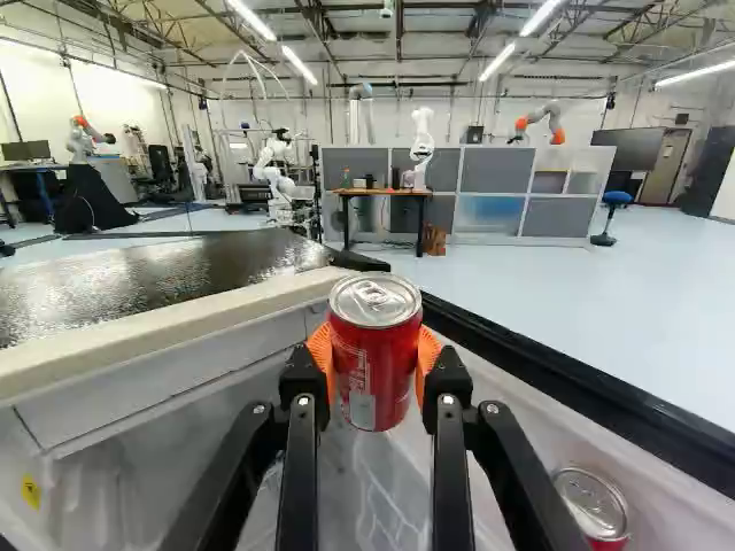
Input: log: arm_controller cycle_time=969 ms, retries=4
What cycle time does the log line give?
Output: 969 ms
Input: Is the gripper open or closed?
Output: Closed around a can
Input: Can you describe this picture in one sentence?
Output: A gripper with two black fingers holds a drink container in front of an open white compartment, with several robot arms in a large, bright workspace behind it.
Input: Tell me if point (462, 272) is nearer to the camera than 2m. Yes or no?
Output: no
Input: Where along the depth axis is point (519, 324), counting from the camera? A rough figure will do. Answer in a sentence.
Output: It's 1.8m away.
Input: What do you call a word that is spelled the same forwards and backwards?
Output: A palindrome
Input: How far is point (130, 505) away from the red can at (376, 385)? A rough figure will do. Tell me briefly.
Output: Looks like 0.4m.
Input: What is the distance between the camera and the red can at (376, 385)? A rough figure will do. Tell me briefly.
Output: 0.2m.
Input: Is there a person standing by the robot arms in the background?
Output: No
